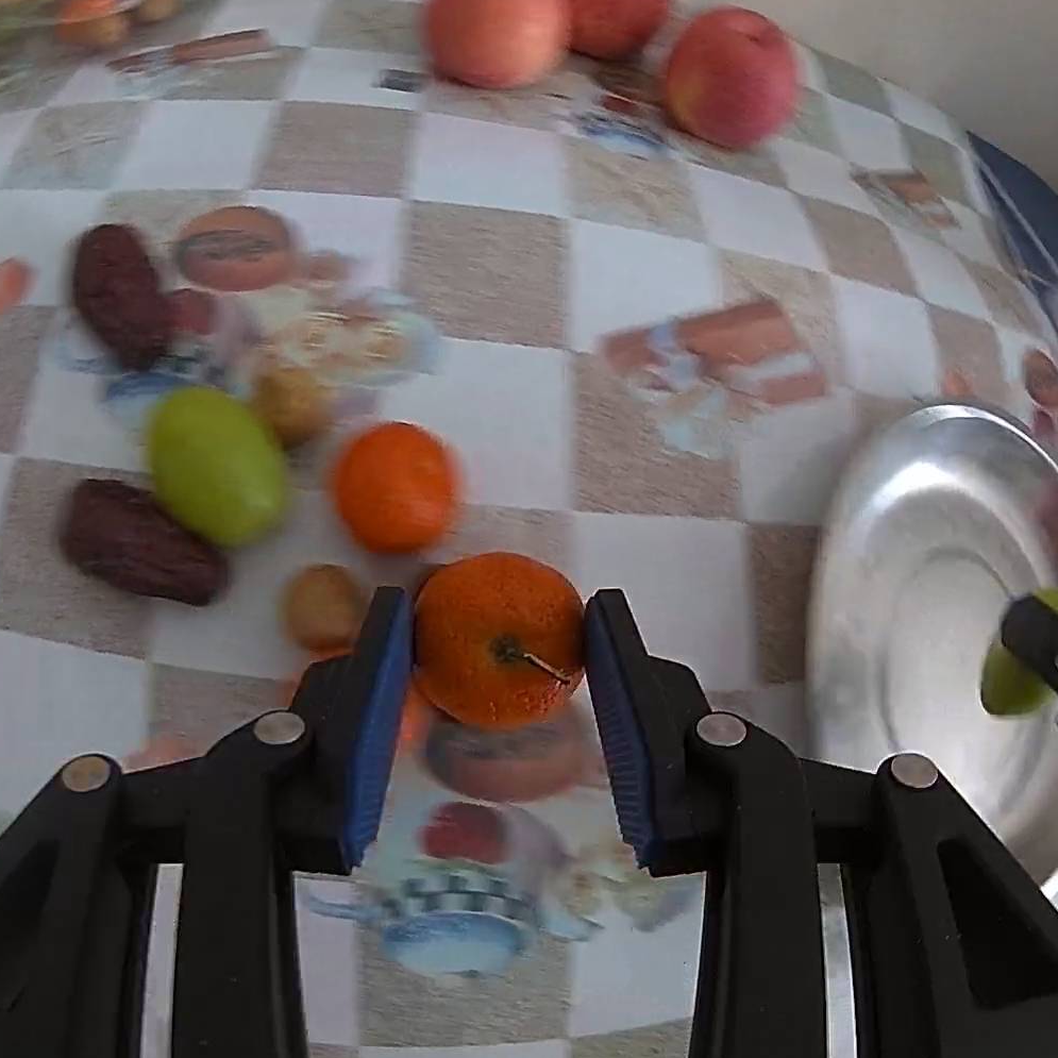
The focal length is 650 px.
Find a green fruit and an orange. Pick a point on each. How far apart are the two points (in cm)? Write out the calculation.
Green fruit: at (216, 465), depth ≈ 16.9 cm
Orange: at (393, 480), depth ≈ 17.8 cm
Gap in the image plane ≈ 4.9 cm
Depth gap = 17.8 − 16.9 = 0.9 cm
Distance = √(gap in the image plane² + depth gap²) = √(4.9² + 0.9²) = 5.0 cm
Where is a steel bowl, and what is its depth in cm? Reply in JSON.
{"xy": [955, 513], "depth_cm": 24.8}
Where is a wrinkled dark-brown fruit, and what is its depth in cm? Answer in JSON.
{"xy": [116, 537], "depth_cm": 16.1}
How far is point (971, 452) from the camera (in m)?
0.246
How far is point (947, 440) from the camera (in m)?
0.240
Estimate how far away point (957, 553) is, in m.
0.241
